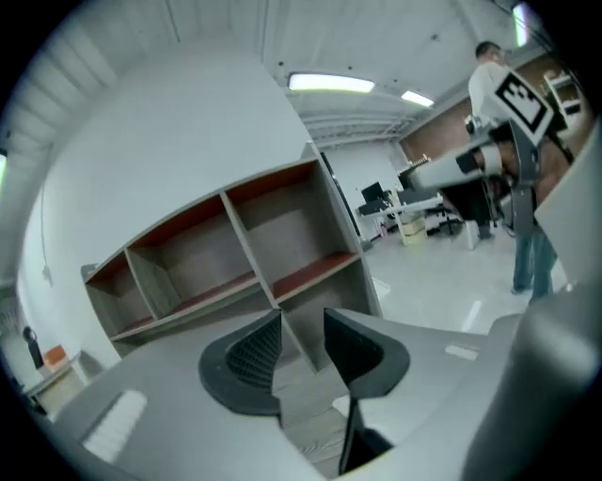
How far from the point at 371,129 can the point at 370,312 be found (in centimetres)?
450.2

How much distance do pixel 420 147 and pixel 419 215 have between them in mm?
3165

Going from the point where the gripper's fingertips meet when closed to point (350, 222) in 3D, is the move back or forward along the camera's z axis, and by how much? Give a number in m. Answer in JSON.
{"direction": "forward", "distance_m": 0.241}

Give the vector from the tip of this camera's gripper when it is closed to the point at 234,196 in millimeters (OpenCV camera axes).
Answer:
(-177, -161, 223)

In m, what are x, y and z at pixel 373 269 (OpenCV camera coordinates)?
(1.264, 0.523, 2.278)

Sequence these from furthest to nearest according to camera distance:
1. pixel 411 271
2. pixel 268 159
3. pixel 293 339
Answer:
pixel 411 271, pixel 268 159, pixel 293 339

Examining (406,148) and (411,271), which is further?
(406,148)

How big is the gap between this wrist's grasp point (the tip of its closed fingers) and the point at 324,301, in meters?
0.39

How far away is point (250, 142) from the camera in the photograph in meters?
0.41

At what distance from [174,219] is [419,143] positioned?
5.93m

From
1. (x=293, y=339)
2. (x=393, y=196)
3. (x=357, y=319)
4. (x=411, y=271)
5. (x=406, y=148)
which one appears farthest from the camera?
(x=406, y=148)

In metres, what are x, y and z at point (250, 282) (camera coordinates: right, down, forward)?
(-0.110, 0.094, 0.292)

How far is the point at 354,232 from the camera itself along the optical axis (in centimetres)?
35.4

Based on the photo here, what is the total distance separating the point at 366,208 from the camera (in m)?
3.08

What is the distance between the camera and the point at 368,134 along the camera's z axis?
323.1 cm

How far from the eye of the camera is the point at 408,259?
195.1 cm

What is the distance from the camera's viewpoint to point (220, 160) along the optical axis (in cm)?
39.1

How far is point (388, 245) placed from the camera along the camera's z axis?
2.91m

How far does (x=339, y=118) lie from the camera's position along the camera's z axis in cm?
227.6

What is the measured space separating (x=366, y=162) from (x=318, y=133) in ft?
5.72

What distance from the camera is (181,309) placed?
10.65 inches

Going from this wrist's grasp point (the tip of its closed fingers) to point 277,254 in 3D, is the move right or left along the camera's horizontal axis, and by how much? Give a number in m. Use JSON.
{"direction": "left", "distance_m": 0.082}

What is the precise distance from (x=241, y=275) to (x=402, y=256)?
8.606 feet

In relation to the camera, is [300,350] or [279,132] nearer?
[300,350]

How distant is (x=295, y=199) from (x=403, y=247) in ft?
9.34

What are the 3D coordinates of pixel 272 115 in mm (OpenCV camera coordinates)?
(-109, -473, 431)
